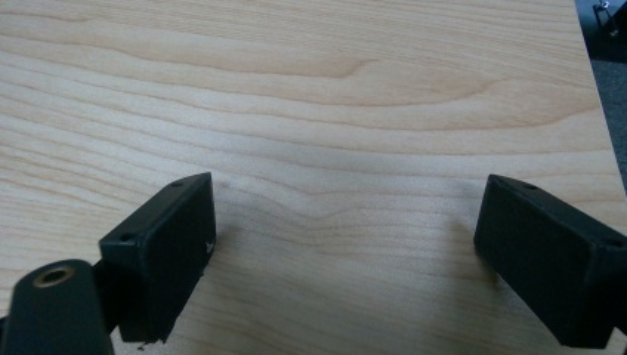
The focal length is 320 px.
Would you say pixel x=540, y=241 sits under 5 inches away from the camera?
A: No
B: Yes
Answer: B
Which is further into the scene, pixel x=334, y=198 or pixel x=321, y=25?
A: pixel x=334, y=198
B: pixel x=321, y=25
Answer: B
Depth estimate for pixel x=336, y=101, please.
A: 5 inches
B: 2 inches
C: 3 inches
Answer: A
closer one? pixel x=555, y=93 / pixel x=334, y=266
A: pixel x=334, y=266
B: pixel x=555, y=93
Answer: A
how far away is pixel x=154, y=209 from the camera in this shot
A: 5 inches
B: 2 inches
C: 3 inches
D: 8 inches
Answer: C
